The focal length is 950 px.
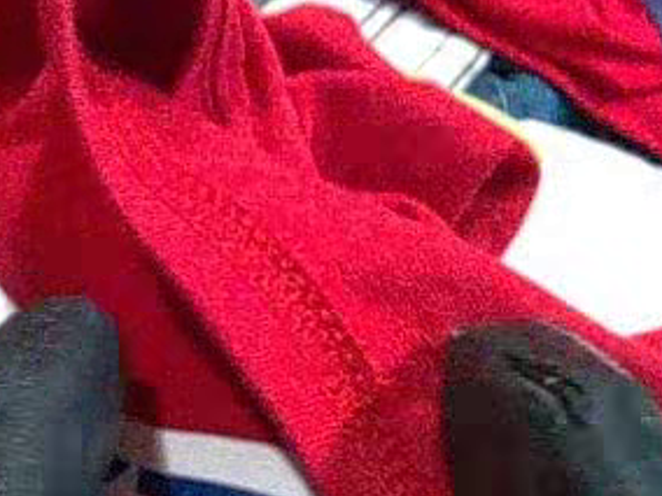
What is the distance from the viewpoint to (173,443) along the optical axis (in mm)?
105

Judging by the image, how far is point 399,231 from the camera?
120 mm

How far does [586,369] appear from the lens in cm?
8.8

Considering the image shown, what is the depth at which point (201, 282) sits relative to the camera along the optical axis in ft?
0.343

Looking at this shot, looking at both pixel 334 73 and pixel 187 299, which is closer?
pixel 187 299

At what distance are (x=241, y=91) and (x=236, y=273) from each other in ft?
0.180

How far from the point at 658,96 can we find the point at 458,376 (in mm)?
238

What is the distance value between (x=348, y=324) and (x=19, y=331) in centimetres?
3.7

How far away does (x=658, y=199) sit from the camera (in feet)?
0.773

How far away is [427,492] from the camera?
100mm

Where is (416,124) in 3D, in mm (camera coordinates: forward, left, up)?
(174, -15, 22)

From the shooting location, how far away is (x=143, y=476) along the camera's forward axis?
0.105 meters

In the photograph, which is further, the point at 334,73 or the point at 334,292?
the point at 334,73

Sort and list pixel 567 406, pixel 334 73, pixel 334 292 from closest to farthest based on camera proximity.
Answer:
pixel 567 406 → pixel 334 292 → pixel 334 73

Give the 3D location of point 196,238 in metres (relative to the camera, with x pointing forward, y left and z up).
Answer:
(0.109, 0.016, 0.001)

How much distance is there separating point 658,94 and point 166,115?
0.226 m

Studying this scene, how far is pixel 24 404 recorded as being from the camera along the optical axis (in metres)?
0.081

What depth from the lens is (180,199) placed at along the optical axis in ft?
0.368

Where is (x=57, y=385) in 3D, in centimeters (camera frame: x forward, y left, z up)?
(8.7, 2.6, -1.3)

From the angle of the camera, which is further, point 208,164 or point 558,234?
point 558,234

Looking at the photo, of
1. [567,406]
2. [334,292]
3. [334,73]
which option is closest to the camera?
[567,406]

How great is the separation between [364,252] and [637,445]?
47 mm
